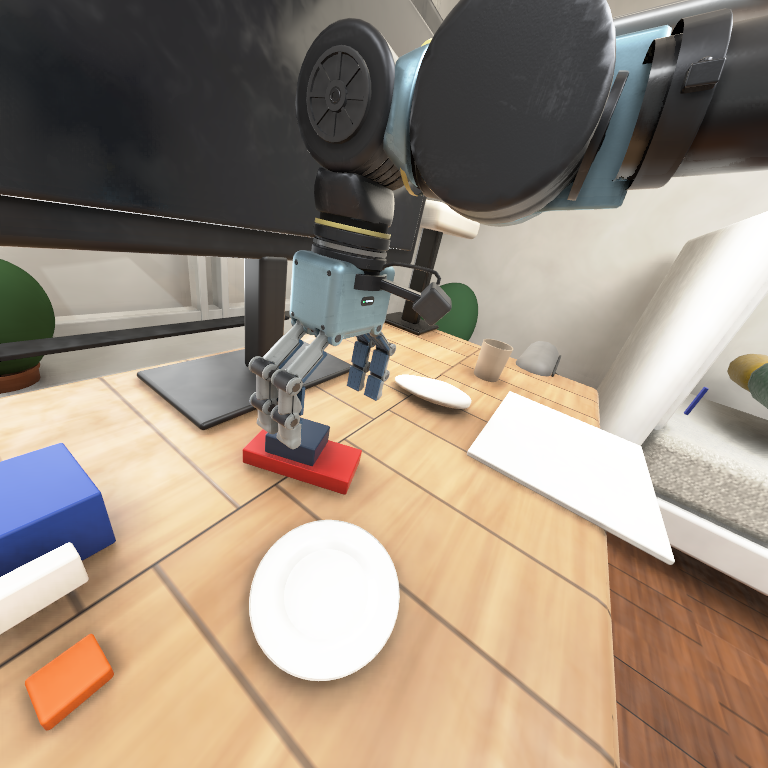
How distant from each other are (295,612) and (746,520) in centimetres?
162.7

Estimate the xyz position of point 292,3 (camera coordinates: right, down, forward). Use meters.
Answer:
(-0.098, -0.409, 0.324)

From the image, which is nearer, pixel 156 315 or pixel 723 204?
pixel 156 315

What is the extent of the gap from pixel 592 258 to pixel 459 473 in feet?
7.05

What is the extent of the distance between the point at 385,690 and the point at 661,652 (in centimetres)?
138.9

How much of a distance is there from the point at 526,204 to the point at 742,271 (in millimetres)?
1204

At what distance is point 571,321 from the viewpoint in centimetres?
208.2

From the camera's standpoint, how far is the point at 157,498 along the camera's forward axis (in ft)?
0.97

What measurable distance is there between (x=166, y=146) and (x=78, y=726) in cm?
43.7

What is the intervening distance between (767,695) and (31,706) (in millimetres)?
1799

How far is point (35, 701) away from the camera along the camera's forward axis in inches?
6.54

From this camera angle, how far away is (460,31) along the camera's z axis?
0.475ft

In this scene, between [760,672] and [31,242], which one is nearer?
[31,242]

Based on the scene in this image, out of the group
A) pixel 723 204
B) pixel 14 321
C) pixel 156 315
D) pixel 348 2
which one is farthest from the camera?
pixel 723 204

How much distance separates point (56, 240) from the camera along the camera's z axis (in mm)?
263

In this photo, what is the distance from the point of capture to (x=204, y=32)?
27.7 cm

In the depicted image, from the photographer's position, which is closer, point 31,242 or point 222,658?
point 222,658

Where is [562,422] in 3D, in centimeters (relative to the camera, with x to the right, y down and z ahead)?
(35.8, 7.7, 60.5)

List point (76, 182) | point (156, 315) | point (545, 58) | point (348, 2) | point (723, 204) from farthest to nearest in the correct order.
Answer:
point (723, 204)
point (156, 315)
point (348, 2)
point (76, 182)
point (545, 58)

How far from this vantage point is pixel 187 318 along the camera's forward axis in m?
1.06

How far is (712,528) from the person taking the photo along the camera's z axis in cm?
108.9

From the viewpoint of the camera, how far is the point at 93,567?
0.24 metres

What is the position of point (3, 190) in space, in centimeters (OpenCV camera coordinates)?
(-28.3, -14.4, 22.4)
